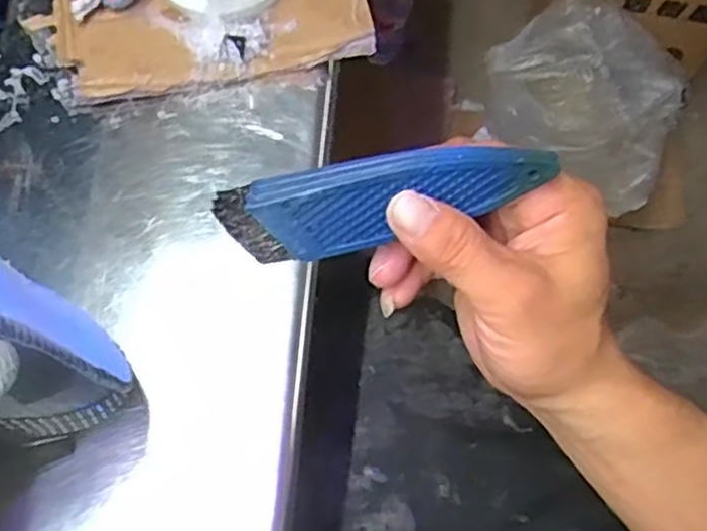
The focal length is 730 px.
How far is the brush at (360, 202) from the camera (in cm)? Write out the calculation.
Edge pixels: (228, 233), (560, 165)
Real size across the view ≈ 13.6 cm
Apparent size = √((560 - 228)² + (233 - 165)²) = 339 px
Depth = focal length × real size / apparent size = 730 × 13.6 / 339 = 29.3 cm
